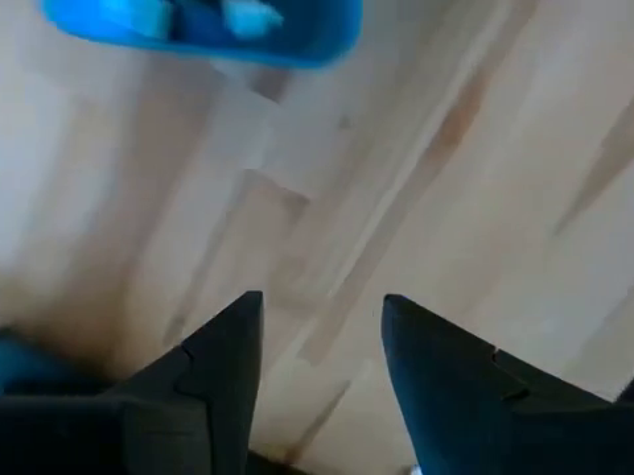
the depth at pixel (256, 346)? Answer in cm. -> Pixel (256, 346) appears at a camera distance of 9.0 cm.
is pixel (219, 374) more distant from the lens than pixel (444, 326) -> No.
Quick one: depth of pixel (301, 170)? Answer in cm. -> In this image, the depth of pixel (301, 170) is roughly 25.4 cm.
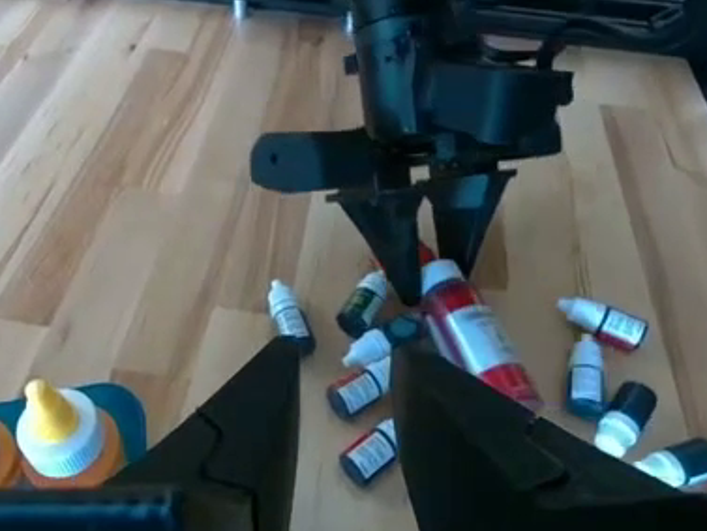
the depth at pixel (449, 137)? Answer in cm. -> Pixel (449, 137) appears at a camera distance of 32.5 cm.
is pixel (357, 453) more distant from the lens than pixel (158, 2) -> No.
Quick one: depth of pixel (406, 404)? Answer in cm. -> In this image, the depth of pixel (406, 404) is roughly 9.5 cm.
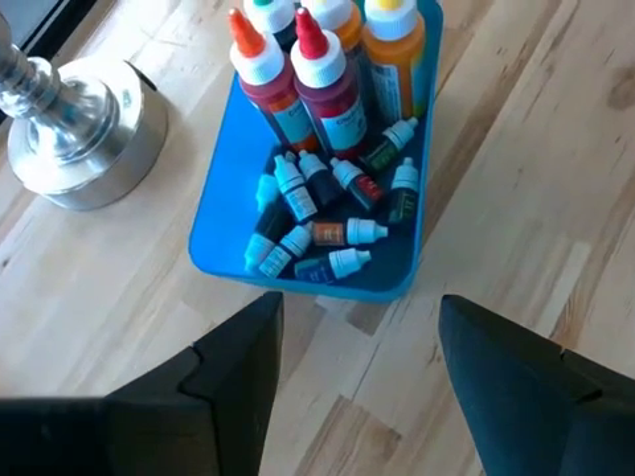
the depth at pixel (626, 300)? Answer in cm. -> Pixel (626, 300) appears at a camera distance of 23.5 cm.
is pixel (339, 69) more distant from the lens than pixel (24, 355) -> No.
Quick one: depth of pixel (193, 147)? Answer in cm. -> In this image, the depth of pixel (193, 147) is roughly 34.8 cm.
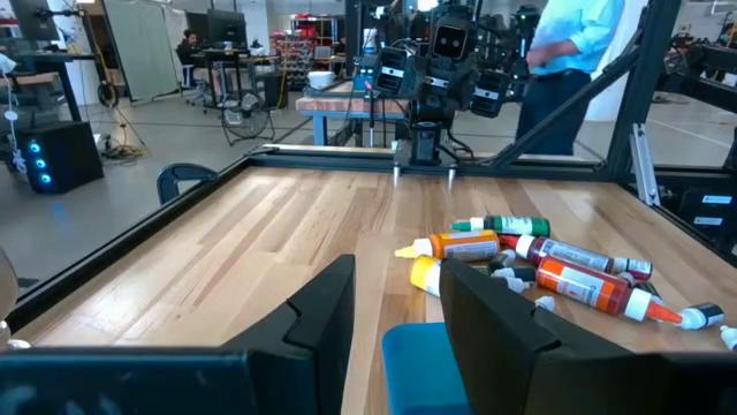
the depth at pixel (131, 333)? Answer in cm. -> Pixel (131, 333) appears at a camera distance of 31.6 cm.
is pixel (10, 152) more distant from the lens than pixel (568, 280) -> Yes.
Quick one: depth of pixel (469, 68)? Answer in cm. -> In this image, the depth of pixel (469, 68) is roughly 51.7 cm.
